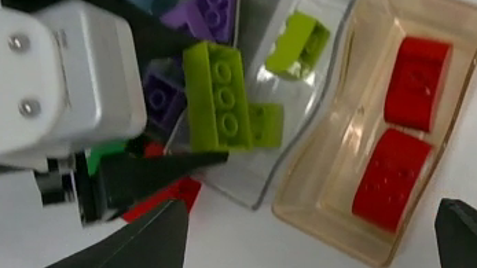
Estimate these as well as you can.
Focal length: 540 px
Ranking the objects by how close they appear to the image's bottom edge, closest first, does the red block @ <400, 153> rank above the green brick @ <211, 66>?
yes
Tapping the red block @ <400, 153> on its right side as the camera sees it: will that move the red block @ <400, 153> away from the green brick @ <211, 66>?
no
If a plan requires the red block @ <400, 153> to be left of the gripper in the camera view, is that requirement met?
no
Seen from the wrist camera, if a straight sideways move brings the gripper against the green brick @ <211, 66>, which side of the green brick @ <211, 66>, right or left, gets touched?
right
